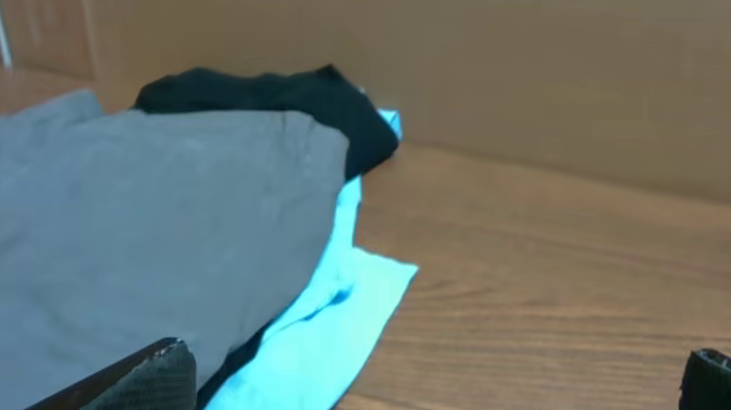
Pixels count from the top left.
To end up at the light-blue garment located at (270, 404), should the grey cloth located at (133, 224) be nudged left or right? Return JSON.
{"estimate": "right"}
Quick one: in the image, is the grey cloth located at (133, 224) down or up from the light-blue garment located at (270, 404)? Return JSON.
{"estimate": "up"}
